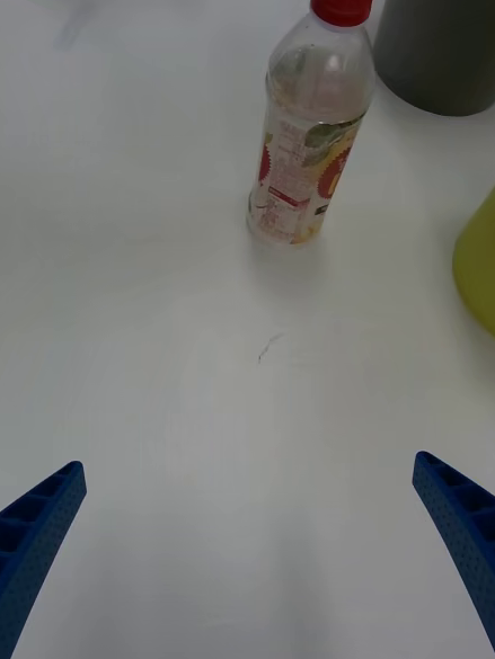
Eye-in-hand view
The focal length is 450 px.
Operator: i need the depth for the surface at (x=271, y=148)
Report lengths in cm.
Robot: 30.7 cm
Operator: Less than 20 cm from the camera: is that where the surface at (x=422, y=321) is?
Robot: No
Operator: What distance is there between the surface at (x=271, y=148) and the surface at (x=180, y=615) in cm?
Robot: 31.9 cm
Operator: Say the depth of the surface at (x=180, y=615). Report lengths in cm.
Robot: 28.2 cm
Operator: Estimate the true distance between the surface at (x=422, y=321) and the surface at (x=1, y=112). Report lengths in cm.
Robot: 42.8 cm
Operator: Looking at this photo, what's the depth of the surface at (x=368, y=557) in cm?
Robot: 30.9 cm
Operator: Need the closer of the surface at (x=289, y=71) and the surface at (x=297, y=495) to the camera.
Robot: The surface at (x=289, y=71)
